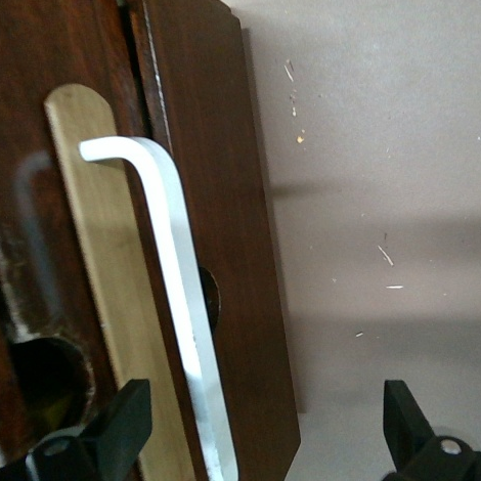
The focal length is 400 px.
fingertip distance (the white handle at <177, 298>) (cm): 5.4
